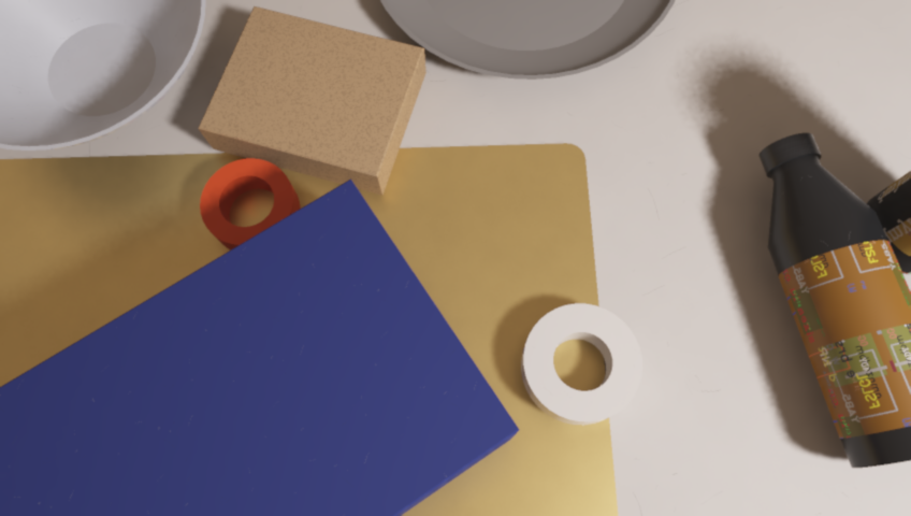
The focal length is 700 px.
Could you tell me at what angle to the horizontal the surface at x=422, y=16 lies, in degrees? 22
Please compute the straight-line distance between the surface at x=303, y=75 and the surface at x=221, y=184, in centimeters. 8.1
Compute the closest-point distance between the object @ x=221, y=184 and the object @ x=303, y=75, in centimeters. 0.5
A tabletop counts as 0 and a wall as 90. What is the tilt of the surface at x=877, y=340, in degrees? 20
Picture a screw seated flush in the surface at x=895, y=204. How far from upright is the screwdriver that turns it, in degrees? 90
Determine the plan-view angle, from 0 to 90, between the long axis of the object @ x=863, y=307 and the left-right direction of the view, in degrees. 78
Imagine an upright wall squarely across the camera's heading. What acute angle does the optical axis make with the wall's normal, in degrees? 72
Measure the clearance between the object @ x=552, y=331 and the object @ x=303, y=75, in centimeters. 12.2
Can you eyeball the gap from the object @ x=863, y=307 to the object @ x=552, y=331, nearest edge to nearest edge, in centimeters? 8.6
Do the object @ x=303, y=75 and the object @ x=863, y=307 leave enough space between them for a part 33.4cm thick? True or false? false
